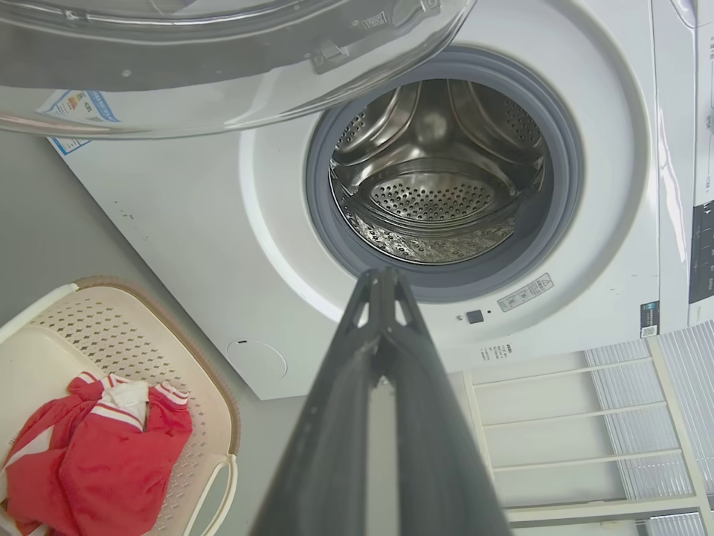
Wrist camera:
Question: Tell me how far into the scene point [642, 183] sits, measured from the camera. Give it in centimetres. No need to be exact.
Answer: 39

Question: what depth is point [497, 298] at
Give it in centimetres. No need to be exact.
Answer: 53

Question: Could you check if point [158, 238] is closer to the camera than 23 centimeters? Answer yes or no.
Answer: no

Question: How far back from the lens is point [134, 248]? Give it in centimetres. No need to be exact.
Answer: 59

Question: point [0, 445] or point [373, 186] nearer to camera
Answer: point [0, 445]

